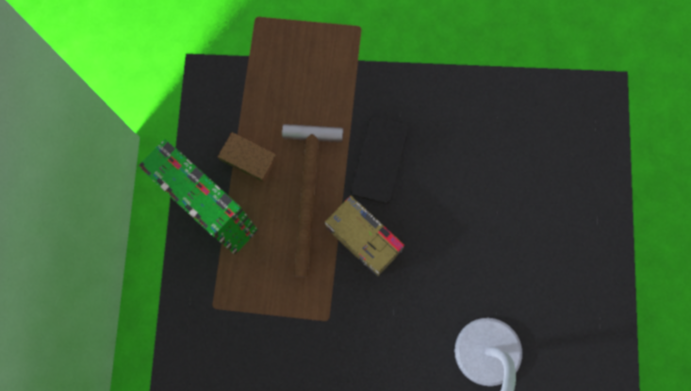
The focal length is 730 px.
Camera-wise, the box at <364, 236> or pixel <163, 217>, which is closer? Answer in a sentence.
The nearer one is the box at <364, 236>.
Could you figure out which of pixel <558, 246> and pixel <360, 15> is farther away? Answer in a sentence.
Pixel <360, 15> sits farther back.
What distance is pixel <460, 361> from the camera at? Answer in a sentence.
It's about 1.25 m away.
Determine whether pixel <72, 154> or pixel <335, 134> is closer to the camera. Tell me briefly.
Pixel <335, 134>, it seems.
